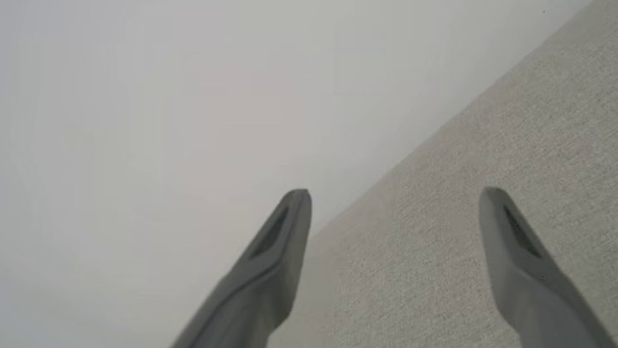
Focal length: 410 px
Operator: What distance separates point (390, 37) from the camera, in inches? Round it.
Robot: 20
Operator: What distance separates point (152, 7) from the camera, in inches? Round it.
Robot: 22
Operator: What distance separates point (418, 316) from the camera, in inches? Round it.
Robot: 11
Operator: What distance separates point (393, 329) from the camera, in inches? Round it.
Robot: 12
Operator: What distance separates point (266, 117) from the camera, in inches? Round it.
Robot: 24
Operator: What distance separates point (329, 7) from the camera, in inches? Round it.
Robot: 20
